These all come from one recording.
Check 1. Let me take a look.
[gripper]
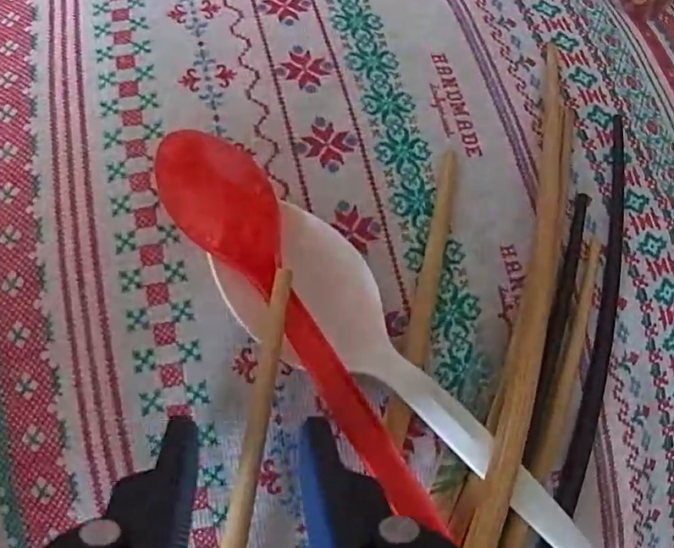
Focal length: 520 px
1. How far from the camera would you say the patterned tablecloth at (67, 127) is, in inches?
5.5 in
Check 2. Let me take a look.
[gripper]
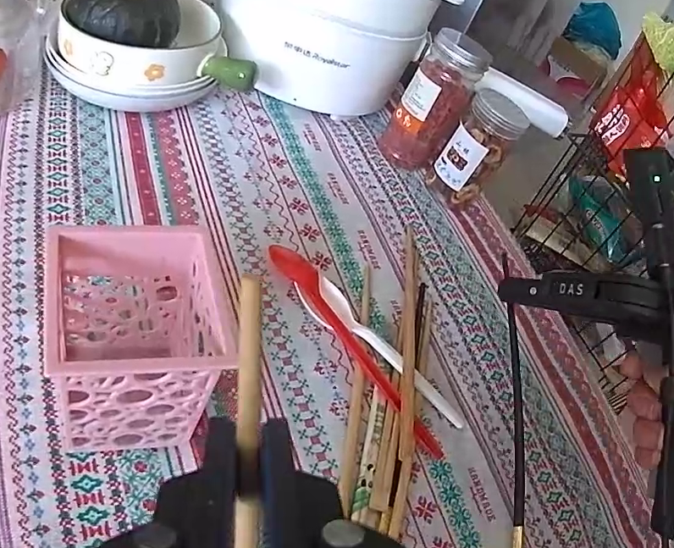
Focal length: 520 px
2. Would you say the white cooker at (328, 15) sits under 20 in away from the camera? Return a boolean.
True
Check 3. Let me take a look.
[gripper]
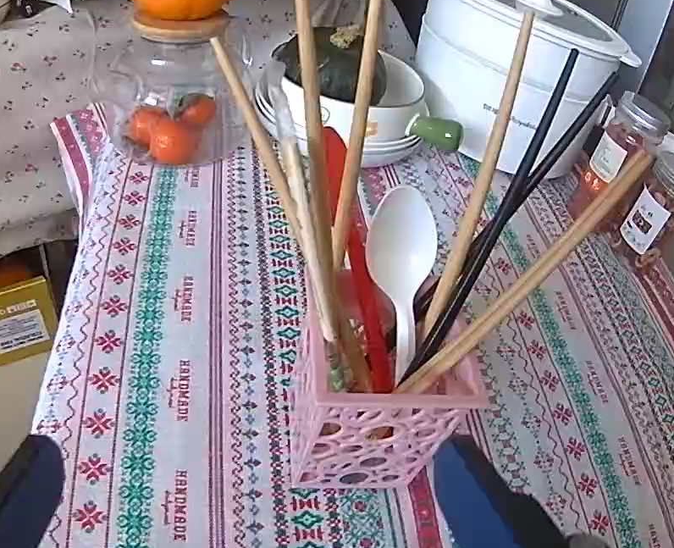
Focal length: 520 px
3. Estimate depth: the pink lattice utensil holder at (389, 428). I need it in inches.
9.2 in
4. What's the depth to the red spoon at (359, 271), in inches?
9.7 in
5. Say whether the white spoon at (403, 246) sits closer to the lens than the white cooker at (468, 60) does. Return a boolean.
True
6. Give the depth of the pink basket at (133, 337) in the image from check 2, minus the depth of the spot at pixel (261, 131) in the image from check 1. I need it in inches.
5.1 in
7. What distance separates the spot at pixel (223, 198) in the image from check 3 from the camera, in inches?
16.4 in
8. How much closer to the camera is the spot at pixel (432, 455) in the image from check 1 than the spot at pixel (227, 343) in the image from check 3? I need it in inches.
7.3 in
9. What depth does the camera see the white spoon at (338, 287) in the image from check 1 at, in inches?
5.3 in
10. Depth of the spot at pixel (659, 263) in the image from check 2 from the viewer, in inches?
9.4 in
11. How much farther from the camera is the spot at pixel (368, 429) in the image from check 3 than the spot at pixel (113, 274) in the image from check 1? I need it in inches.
3.6 in
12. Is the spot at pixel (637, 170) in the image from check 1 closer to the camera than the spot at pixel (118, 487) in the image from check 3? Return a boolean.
True
